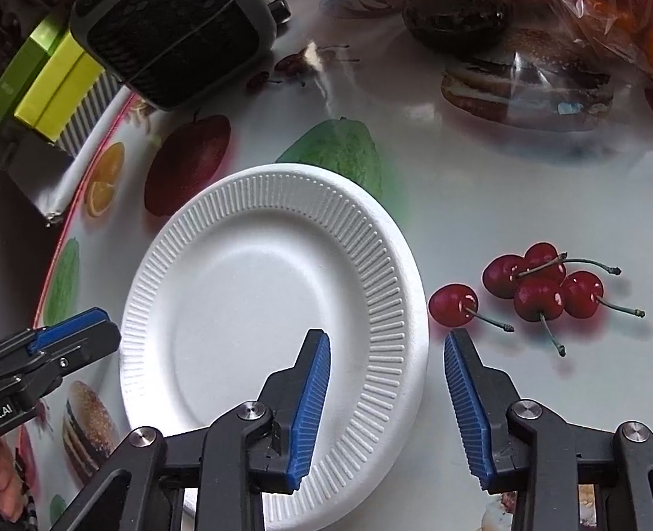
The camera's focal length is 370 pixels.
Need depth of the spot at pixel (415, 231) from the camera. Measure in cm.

15.6cm

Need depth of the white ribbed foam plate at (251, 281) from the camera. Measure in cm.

18.2cm

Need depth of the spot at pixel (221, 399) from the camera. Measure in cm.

17.1cm

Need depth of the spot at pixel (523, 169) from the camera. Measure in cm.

14.3cm

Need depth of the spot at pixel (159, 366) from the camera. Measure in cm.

18.9cm

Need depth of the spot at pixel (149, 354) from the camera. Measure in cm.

19.2cm

